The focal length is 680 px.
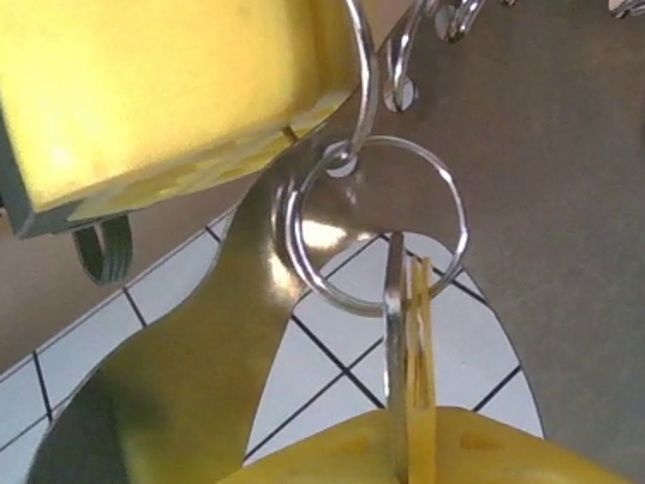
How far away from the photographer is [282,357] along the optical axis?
0.522 meters

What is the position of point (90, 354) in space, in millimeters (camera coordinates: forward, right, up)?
(647, -208, -100)

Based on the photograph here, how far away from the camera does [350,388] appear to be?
46.5 centimetres

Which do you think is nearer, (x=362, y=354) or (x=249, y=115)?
(x=249, y=115)

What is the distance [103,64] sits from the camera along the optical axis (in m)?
0.071

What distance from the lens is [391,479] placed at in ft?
0.239

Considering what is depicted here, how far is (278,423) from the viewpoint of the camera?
474mm

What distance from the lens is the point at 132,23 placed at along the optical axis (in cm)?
6.8

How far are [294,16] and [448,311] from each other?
0.424 meters

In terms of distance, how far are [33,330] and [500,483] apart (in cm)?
74.6

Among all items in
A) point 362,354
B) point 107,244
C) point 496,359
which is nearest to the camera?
point 107,244

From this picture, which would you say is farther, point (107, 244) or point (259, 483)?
point (107, 244)

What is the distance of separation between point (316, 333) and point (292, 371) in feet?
0.115

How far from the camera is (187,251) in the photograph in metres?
0.707

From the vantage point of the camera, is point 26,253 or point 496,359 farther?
point 26,253

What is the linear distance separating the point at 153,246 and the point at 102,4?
27.45 inches

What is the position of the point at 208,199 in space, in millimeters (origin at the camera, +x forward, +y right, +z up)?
(756, -122, 47)

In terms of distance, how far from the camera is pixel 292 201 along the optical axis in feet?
0.295

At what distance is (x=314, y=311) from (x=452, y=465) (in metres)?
0.471

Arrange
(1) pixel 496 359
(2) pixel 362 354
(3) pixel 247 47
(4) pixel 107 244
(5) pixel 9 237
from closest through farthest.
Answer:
(3) pixel 247 47 < (4) pixel 107 244 < (1) pixel 496 359 < (2) pixel 362 354 < (5) pixel 9 237

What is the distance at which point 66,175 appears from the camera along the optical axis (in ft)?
0.254

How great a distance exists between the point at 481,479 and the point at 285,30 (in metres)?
0.050

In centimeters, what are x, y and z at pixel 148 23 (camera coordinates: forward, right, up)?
(6.8, -1.7, 2.2)
